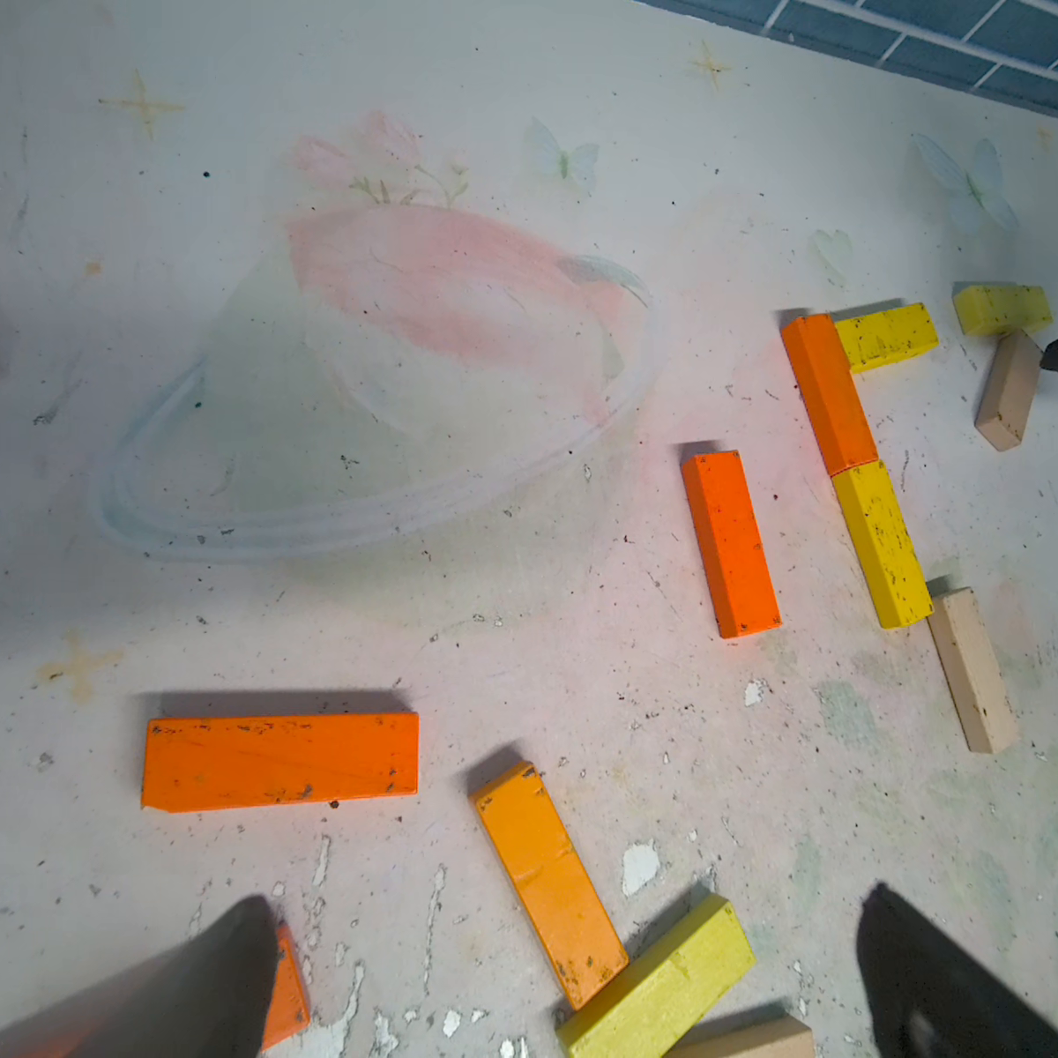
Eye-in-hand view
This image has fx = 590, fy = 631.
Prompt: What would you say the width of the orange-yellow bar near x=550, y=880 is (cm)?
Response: 2.8

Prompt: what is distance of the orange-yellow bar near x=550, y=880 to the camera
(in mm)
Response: 238

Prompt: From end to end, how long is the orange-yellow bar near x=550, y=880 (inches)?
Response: 3.5

